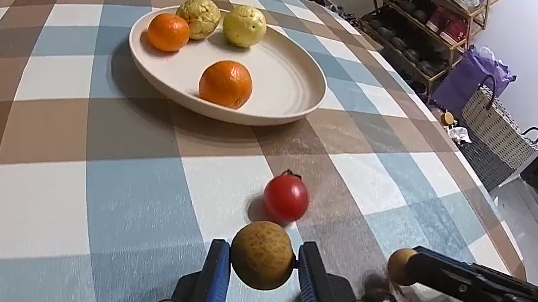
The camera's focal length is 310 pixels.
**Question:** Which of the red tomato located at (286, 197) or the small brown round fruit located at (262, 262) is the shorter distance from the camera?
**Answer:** small brown round fruit

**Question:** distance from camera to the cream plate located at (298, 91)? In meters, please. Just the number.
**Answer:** 0.320

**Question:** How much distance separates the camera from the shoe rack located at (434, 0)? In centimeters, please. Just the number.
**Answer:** 143.1

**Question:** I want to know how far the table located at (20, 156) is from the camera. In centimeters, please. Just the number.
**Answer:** 15.7

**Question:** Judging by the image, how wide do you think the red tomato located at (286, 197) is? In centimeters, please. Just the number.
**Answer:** 3.1

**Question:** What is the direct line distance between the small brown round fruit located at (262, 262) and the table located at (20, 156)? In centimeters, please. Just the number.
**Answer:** 16.9

